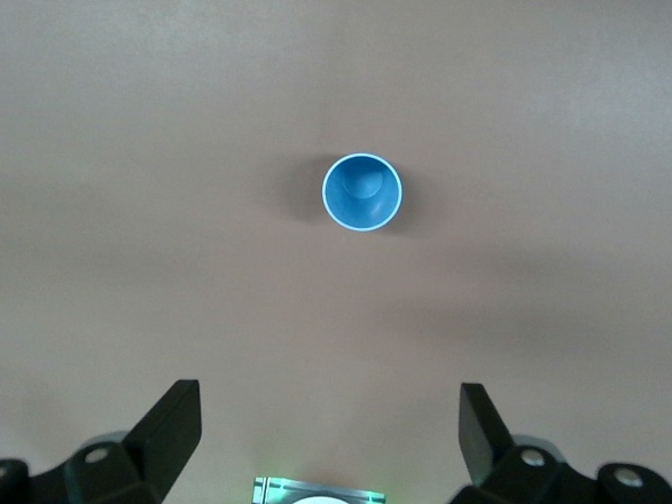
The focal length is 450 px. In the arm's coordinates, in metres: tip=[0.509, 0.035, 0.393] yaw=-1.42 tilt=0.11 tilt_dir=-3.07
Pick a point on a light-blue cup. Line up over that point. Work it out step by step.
Light-blue cup: pixel (361, 188)
Spot straight below the gripper: (351, 222)
Offset right in the picture ≈ 0.010 m
Offset up in the picture ≈ 0.025 m
Picture right, in the arm's axes = (cos(yaw), sin(yaw)) = (cos(-1.42), sin(-1.42)) = (0.150, -0.989)
Picture up, in the arm's axes = (-sin(yaw), cos(yaw)) = (0.989, 0.150)
Move = offset right · picture right + offset up · picture up = 0.010 · (0.150, -0.989) + 0.025 · (0.989, 0.150) = (0.026, -0.006) m
Target = tip + move = (0.509, 0.035) + (0.026, -0.006) = (0.535, 0.029) m
Length of the move = √(0.026² + (-0.006)²) = 0.027 m
Lined up before the move (within 0.02 m)? 0.027 ≥ 0.02, so no
